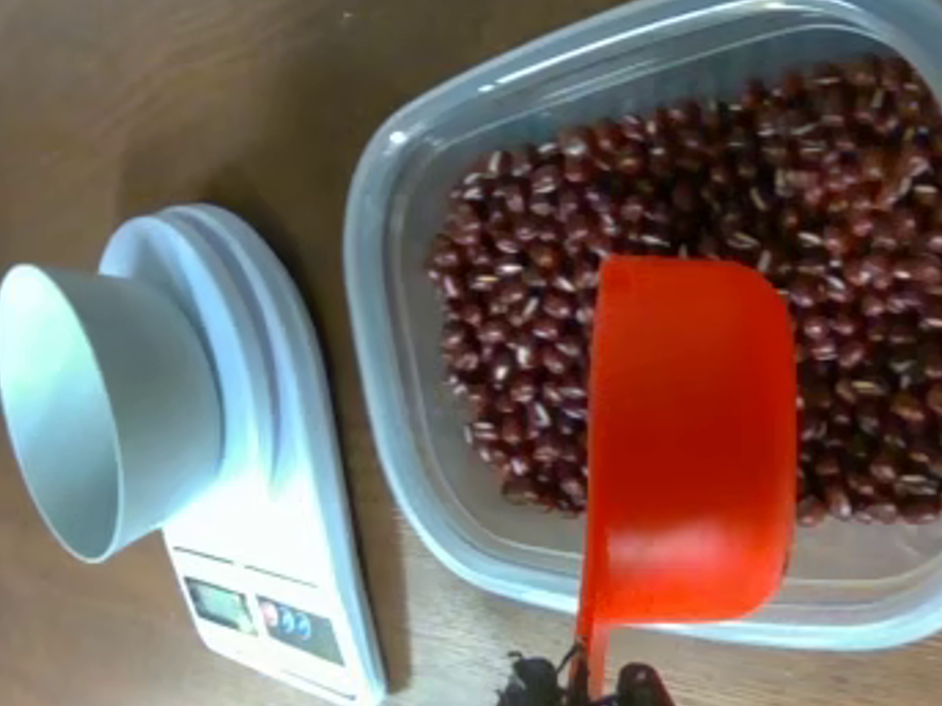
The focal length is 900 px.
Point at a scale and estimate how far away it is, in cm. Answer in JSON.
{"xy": [259, 542], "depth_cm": 39.1}
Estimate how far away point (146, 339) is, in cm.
33.6
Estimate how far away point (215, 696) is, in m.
0.52
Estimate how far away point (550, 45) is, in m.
0.17
